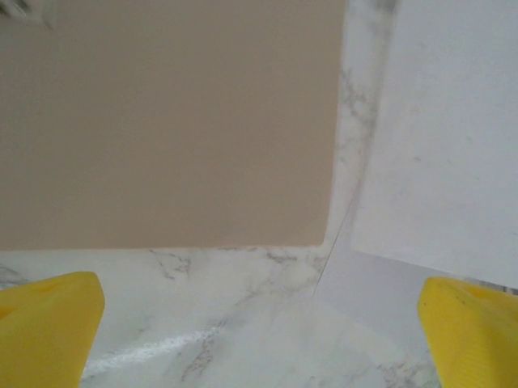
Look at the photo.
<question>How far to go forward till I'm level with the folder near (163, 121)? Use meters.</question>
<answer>Still 0.109 meters.</answer>
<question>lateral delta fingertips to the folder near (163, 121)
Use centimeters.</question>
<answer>Maybe 5.7 centimeters to the left.</answer>
